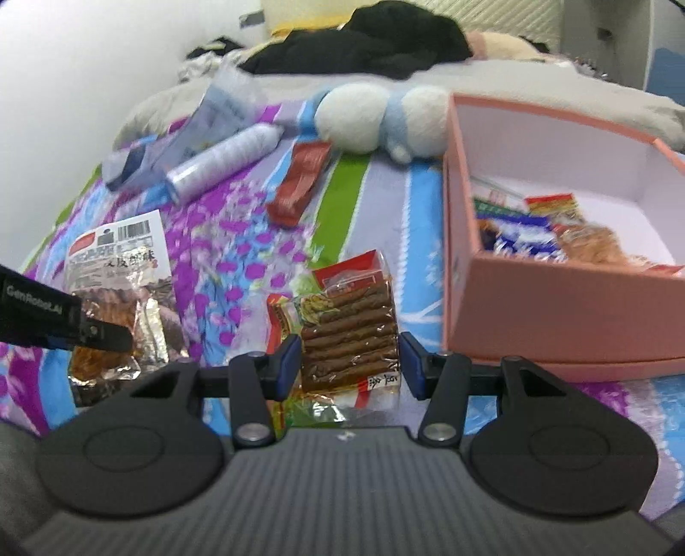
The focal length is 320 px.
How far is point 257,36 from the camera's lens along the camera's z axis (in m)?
1.627

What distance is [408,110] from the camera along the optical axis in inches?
15.61

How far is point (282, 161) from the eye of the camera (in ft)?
1.616

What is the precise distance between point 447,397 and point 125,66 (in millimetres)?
1782

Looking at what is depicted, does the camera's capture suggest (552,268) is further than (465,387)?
Yes

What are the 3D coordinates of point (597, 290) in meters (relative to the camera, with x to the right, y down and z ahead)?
(0.130, 0.014, 0.128)

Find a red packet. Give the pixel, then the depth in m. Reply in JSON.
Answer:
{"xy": [302, 183], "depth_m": 0.409}

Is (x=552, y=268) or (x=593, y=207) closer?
(x=552, y=268)

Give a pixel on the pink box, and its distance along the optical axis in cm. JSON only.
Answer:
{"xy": [556, 308], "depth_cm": 14.4}

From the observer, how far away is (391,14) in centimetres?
72.4

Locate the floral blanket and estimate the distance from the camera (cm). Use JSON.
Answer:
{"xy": [223, 239], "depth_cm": 35.9}

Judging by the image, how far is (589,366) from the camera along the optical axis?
0.167m

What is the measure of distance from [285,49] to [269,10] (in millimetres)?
1293

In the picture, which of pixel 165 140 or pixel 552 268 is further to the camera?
pixel 165 140

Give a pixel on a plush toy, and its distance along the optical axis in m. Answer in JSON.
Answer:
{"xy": [377, 117], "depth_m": 0.420}

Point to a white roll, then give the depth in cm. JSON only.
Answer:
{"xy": [223, 160], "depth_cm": 45.6}

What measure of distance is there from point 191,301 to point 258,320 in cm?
8.0

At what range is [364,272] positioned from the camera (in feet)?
0.517

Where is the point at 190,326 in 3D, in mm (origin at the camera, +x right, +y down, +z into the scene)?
(-144, 58, 263)

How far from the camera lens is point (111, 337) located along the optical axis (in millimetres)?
143

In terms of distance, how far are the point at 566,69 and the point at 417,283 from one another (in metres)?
1.055

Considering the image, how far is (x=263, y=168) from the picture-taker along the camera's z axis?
48.4cm
